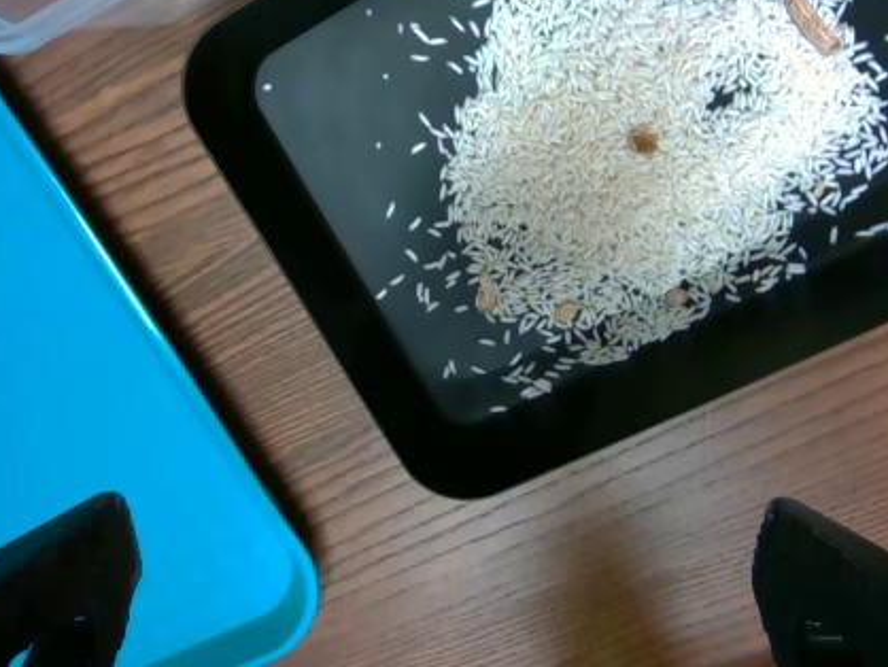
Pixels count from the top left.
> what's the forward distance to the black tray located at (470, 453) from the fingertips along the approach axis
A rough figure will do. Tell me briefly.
Still 16 centimeters.
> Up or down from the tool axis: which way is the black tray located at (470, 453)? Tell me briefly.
Go down.
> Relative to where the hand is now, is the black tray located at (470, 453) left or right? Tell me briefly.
Right for the black tray located at (470, 453).
